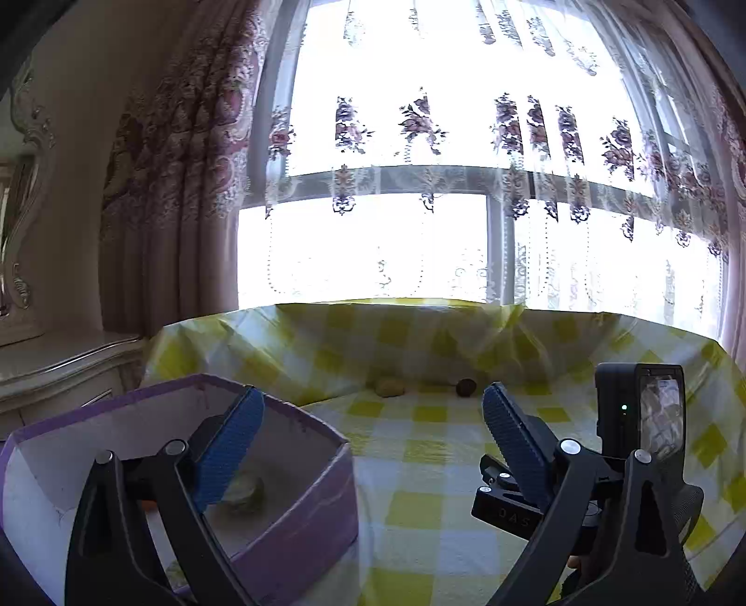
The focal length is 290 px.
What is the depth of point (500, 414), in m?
0.093
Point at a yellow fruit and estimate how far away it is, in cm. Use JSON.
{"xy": [390, 387], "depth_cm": 54.8}
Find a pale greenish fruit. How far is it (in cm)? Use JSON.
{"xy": [243, 497], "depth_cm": 21.8}
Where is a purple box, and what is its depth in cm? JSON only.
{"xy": [299, 527], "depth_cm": 13.4}
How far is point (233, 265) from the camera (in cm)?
55.5
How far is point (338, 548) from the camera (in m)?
0.185
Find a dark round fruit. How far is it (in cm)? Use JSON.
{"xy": [465, 387], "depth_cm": 53.7}
